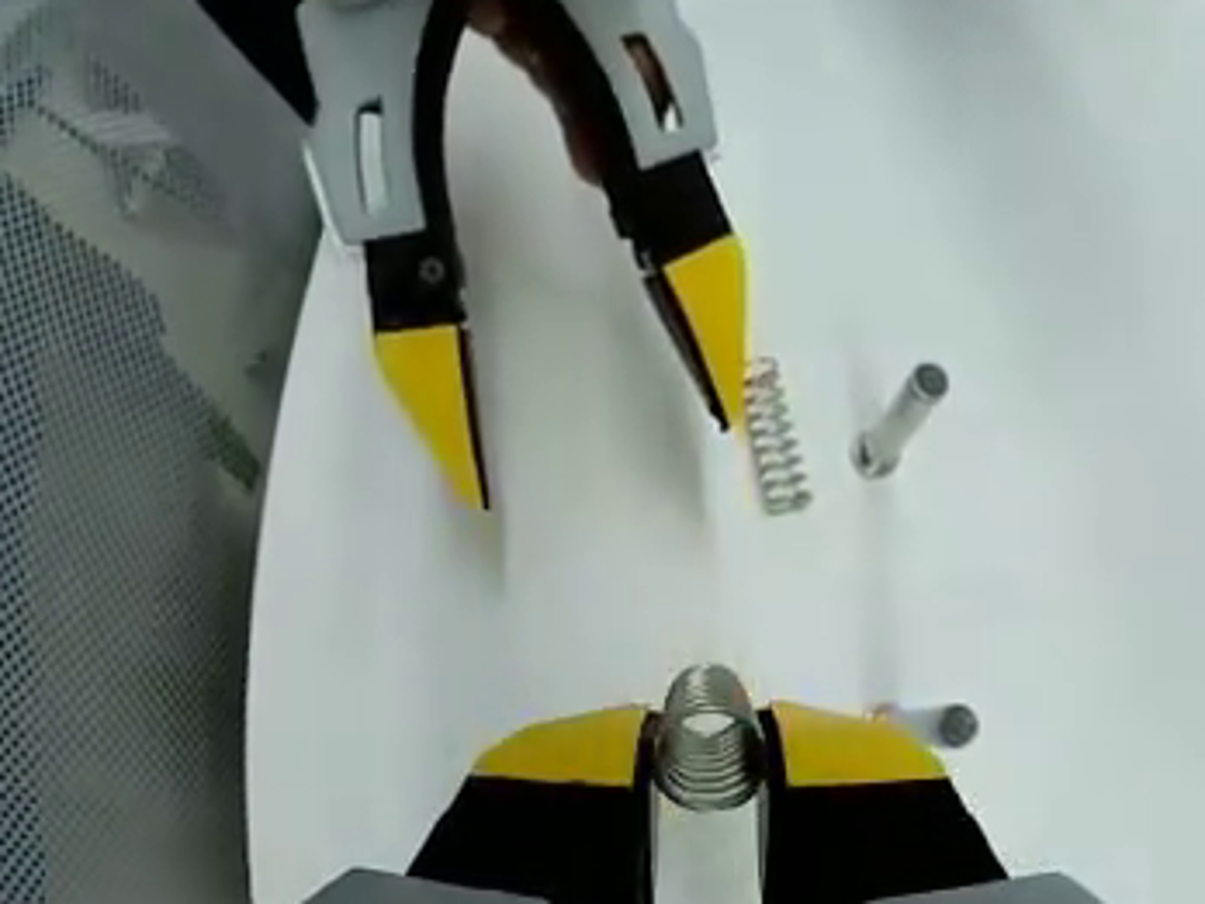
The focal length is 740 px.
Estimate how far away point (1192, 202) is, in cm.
32.7
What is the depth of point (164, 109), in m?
0.212
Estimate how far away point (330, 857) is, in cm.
17.7
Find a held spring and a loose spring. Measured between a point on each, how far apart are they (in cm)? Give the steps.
Held spring: pixel (715, 742), depth ≈ 11.3 cm
Loose spring: pixel (773, 431), depth ≈ 25.0 cm
Difference across the image ≈ 5.3 cm
Depth difference = 25.0 − 11.3 = 13.7 cm
Distance = √(difference across the image² + depth difference²) = √(5.3² + 13.7²) = 14.7 cm
